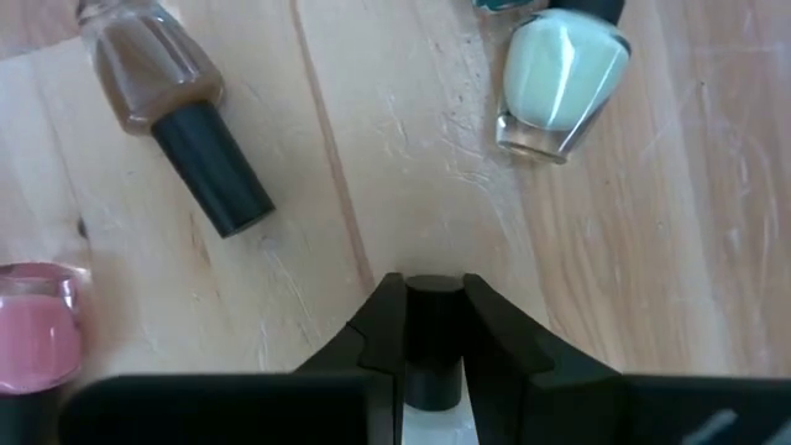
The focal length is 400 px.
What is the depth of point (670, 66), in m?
0.090
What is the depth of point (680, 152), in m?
0.093
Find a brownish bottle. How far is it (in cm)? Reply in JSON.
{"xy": [161, 78], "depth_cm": 9.0}
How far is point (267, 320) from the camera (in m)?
0.106
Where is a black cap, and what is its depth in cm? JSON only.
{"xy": [193, 136], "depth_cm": 9.2}
